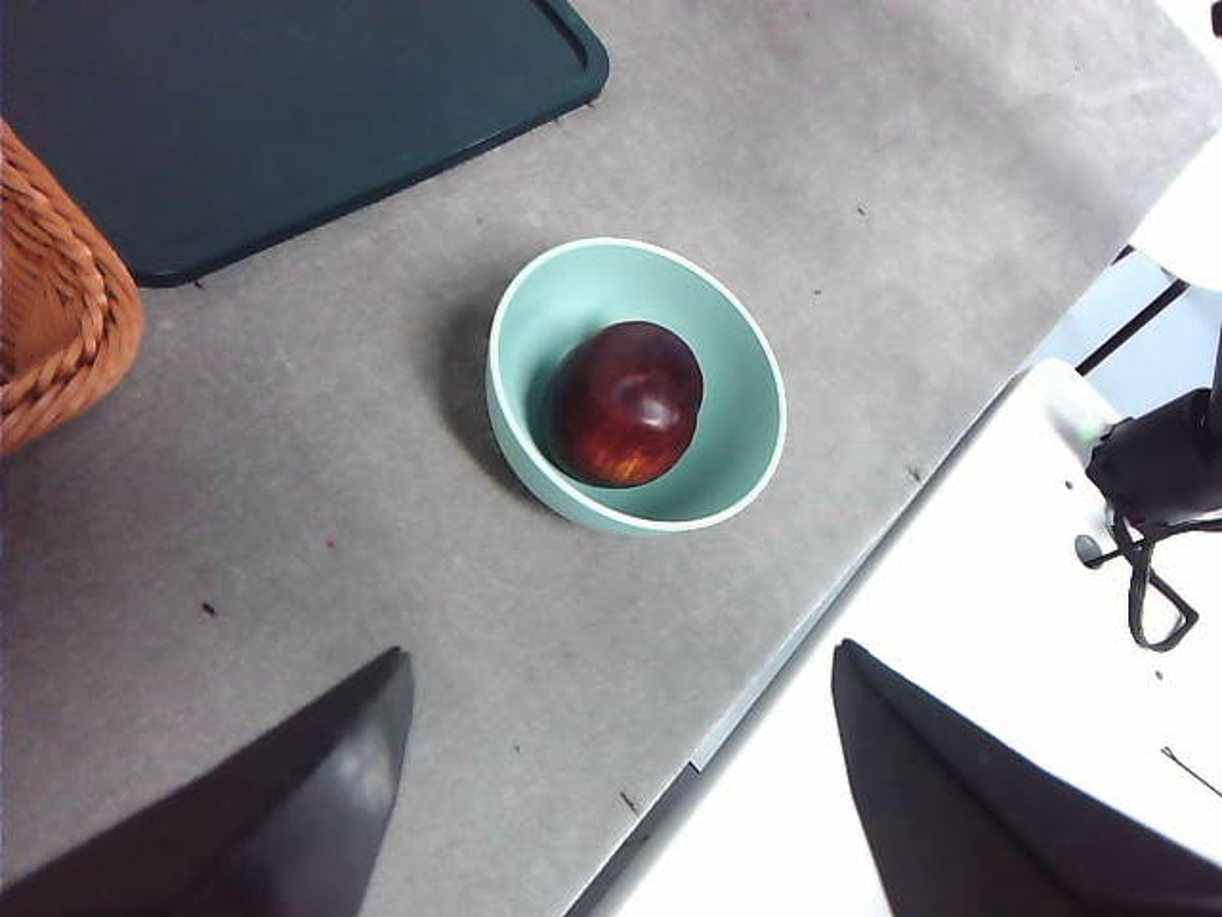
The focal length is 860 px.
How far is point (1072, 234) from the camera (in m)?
0.58
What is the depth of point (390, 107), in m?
0.38
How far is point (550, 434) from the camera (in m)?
0.34
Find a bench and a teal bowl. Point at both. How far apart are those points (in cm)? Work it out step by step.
Bench: pixel (344, 497), depth ~ 31.5 cm
Teal bowl: pixel (736, 488), depth ~ 33.4 cm
Gap in the image plane ~ 14.4 cm
Depth gap = 33.4 - 31.5 = 1.9 cm
Straight-line distance = sqrt(gap in the image plane**2 + depth gap**2) = sqrt(14.4**2 + 1.9**2) = 14.5 cm
